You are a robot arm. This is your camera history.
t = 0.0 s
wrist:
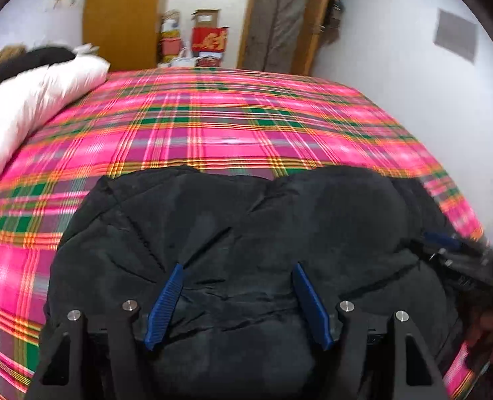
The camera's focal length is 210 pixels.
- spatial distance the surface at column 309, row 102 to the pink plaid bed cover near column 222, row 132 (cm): 42
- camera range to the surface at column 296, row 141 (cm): 42
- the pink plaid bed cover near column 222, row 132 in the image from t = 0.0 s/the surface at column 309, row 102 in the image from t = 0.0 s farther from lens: surface at column 309, row 102 in the image from t = 0.0 s
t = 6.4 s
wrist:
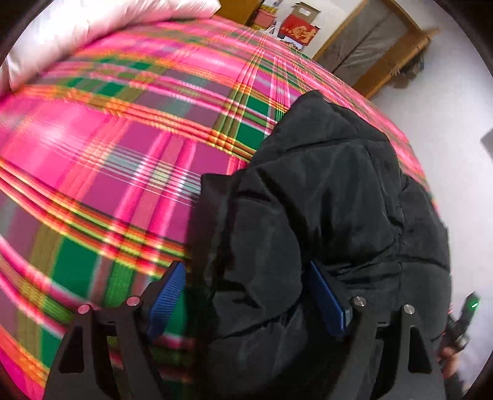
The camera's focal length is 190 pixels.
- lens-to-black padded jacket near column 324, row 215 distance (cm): 10
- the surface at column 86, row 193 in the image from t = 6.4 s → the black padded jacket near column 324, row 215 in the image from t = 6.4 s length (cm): 17
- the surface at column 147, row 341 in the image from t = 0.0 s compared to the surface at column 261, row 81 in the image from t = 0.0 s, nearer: surface at column 147, row 341 in the image from t = 0.0 s
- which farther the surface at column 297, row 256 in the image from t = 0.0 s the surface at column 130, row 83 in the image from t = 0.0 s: surface at column 130, row 83 in the image from t = 0.0 s
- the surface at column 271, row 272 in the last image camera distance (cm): 9
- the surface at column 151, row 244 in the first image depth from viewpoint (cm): 11
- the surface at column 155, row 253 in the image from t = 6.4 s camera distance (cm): 12
